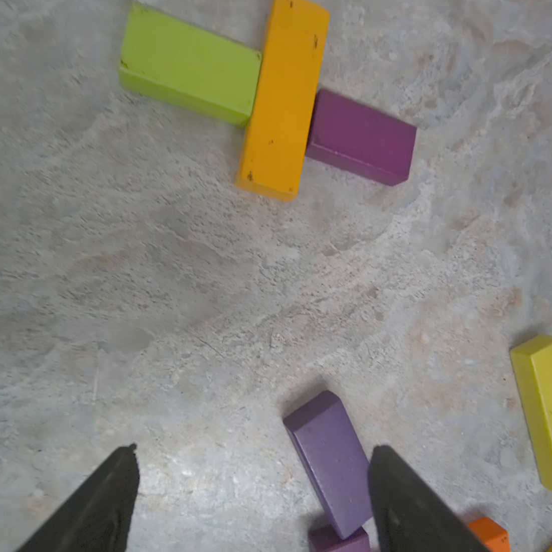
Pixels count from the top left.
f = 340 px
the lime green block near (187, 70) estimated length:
5.9 cm
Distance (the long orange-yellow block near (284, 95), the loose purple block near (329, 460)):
16.5 cm
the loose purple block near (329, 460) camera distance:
16.2 cm
